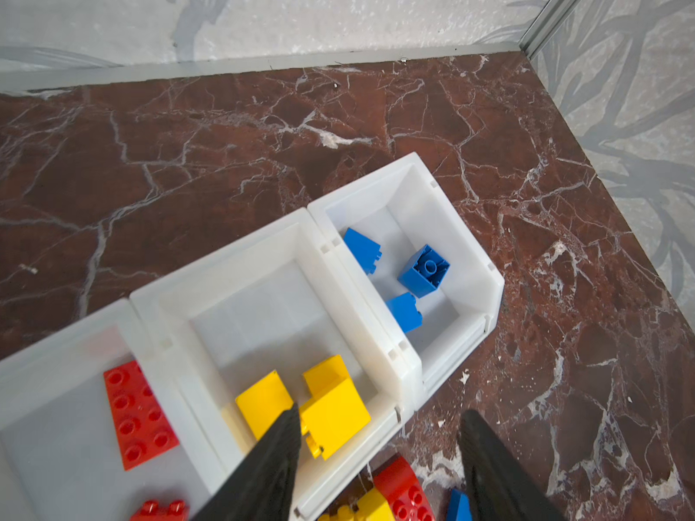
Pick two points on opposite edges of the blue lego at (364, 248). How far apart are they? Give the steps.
Physical size ≈ 4.0 cm
Opposite edges: (352, 229), (375, 263)
Size in pixels = sqrt((375 - 352)^2 + (263 - 229)^2) = 41 px
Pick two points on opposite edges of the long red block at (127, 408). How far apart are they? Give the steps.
Physical size ≈ 6.3 cm
Opposite edges: (109, 370), (152, 457)
Size in pixels = sqrt((152 - 109)^2 + (457 - 370)^2) = 97 px
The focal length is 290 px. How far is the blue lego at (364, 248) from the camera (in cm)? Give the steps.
Distance from the camera = focal length * physical size / size in pixels = 290 * 4.0 / 41 = 28.3 cm
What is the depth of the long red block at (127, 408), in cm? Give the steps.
Distance from the camera = focal length * physical size / size in pixels = 290 * 6.3 / 97 = 18.8 cm
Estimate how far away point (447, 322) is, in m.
0.322
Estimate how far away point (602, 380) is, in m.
0.371
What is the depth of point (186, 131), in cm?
29.5
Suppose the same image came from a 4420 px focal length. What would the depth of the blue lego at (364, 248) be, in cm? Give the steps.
Distance from the camera = focal length * physical size / size in pixels = 4420 * 4.0 / 41 = 431.2 cm
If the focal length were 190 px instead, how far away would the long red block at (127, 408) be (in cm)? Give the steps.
Distance from the camera = focal length * physical size / size in pixels = 190 * 6.3 / 97 = 12.3 cm
